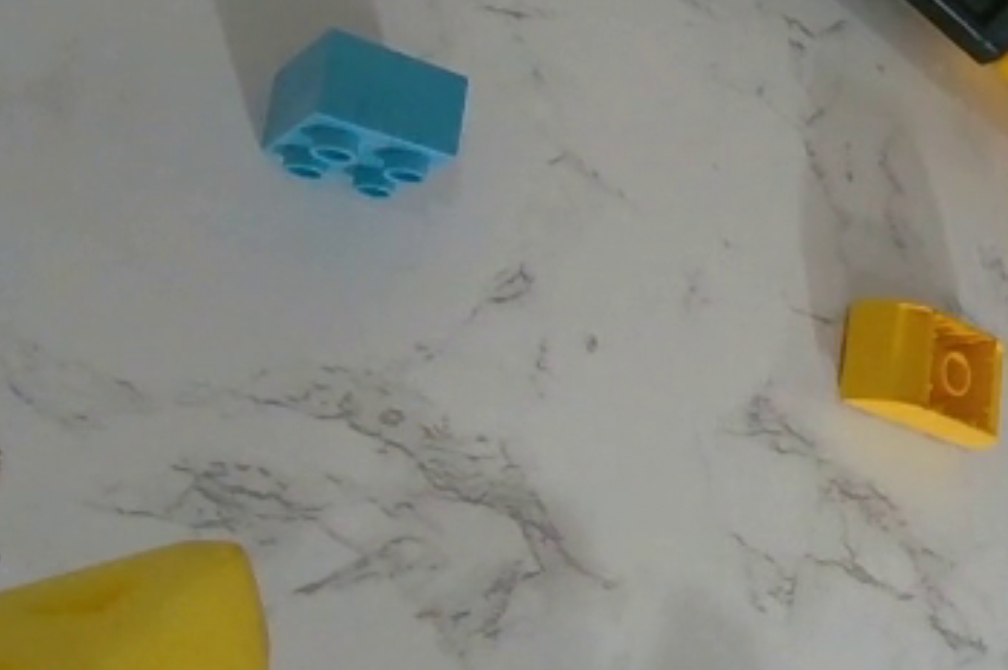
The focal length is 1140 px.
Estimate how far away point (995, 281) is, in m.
0.401
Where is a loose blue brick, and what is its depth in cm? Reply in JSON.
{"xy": [368, 111], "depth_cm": 22.7}
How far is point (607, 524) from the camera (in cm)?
28.4
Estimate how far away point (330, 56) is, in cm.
22.4
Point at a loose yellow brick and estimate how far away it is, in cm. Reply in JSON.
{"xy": [922, 368], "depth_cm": 33.4}
